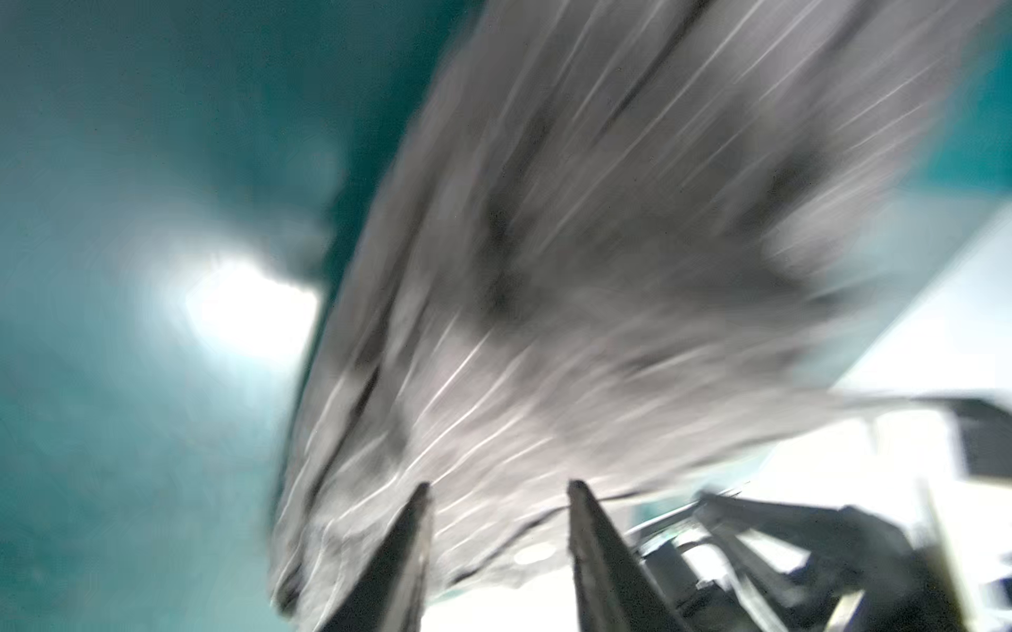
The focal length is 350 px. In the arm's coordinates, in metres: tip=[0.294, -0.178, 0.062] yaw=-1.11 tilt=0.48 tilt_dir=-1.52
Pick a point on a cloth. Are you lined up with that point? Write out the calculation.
Cloth: at (486, 372)
Going straight down, the gripper lands at: (440, 379)
Offset right in the picture ≈ 0.018 m
Offset up in the picture ≈ -0.002 m
Picture right, in the arm's axes = (cos(yaw), sin(yaw)) = (cos(-1.11), sin(-1.11)) = (0.445, -0.896)
Picture up, in the arm's axes = (-sin(yaw), cos(yaw)) = (0.896, 0.445)
Move = offset right * picture right + offset up * picture up = 0.018 * (0.445, -0.896) + (-0.002) * (0.896, 0.445) = (0.006, -0.017) m
Target = tip + move = (0.294, -0.178) + (0.006, -0.017) = (0.300, -0.195) m
Length of the move = sqrt(0.006^2 + (-0.017)^2) = 0.018 m
Lined up (within 0.02 m)? 0.018 < 0.02, so yes
